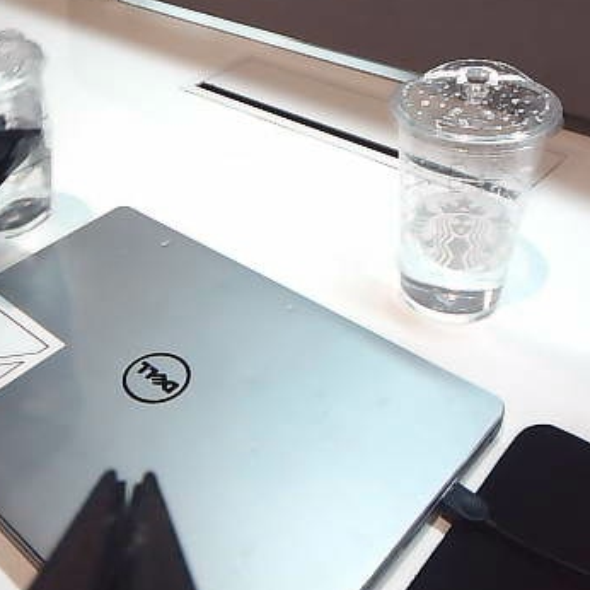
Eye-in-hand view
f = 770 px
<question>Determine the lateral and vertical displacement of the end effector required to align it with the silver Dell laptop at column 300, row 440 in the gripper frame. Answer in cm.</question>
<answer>It's 5.4cm to the right and 23.9cm down in the gripper's frame.</answer>
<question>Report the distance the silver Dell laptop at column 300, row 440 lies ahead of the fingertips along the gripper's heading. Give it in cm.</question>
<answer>Estimated 22.3cm.</answer>
